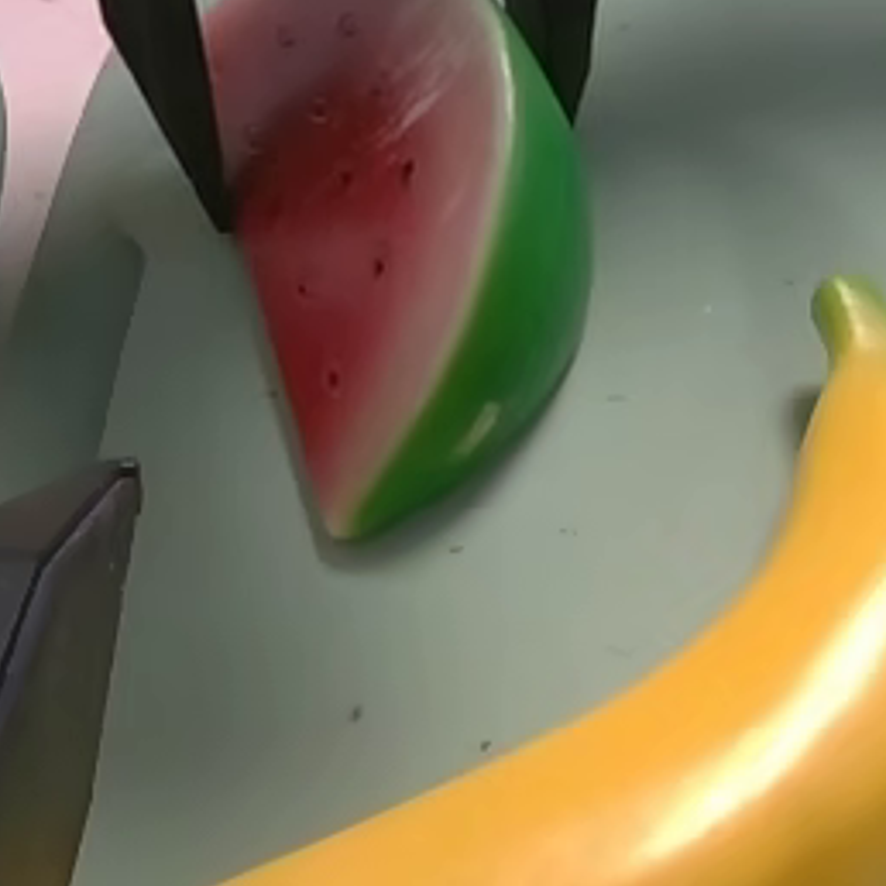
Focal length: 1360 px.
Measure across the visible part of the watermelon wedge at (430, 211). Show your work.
True span ≈ 6.3 cm
Opposite edges: (247, 266), (577, 169)
Span in pixels = √((577 − 247)² + (266 − 169)²) = 344 px
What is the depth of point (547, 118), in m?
0.227
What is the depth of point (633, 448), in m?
0.223
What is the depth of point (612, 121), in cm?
28.1
